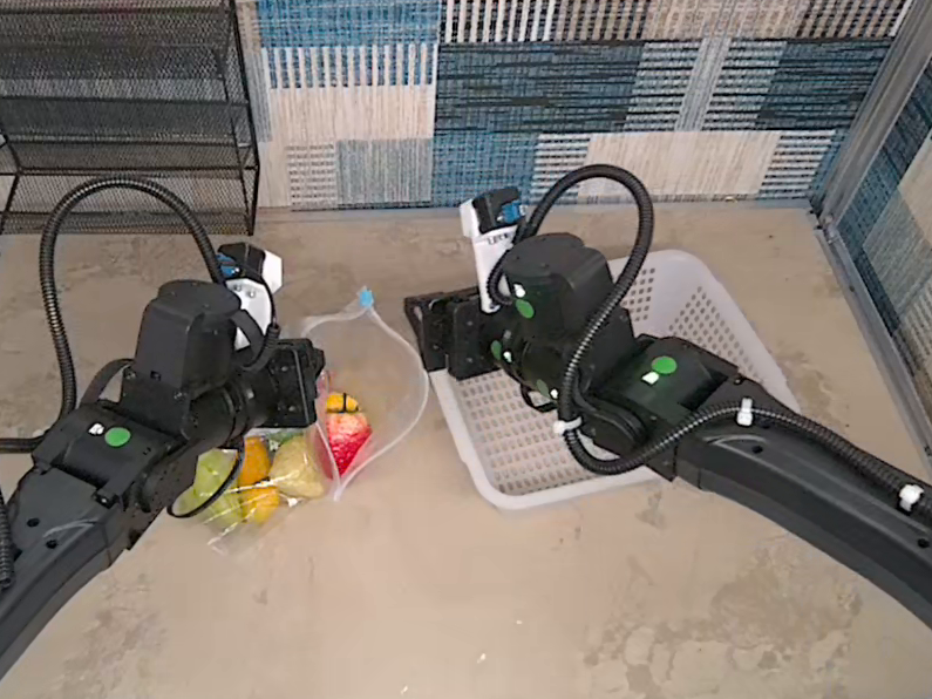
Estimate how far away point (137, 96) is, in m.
1.112
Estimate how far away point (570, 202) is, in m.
1.266
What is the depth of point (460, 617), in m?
0.879
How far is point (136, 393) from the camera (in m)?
0.590
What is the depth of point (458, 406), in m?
0.922
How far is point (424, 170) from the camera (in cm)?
121.2
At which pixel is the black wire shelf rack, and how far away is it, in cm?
(24, 75), 108.4 cm
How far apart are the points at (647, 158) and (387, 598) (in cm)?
68.6
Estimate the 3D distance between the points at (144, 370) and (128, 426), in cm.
3.9
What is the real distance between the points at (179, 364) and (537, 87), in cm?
70.4
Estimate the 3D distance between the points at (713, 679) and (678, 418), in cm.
43.8
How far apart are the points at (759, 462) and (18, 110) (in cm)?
96.0
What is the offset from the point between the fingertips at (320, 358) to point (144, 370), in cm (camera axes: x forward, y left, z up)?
-20.4, 10.3, 0.6
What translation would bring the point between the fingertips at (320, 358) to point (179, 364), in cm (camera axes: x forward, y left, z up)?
-21.6, 7.8, 1.0
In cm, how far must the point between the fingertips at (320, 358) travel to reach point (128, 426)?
24.9
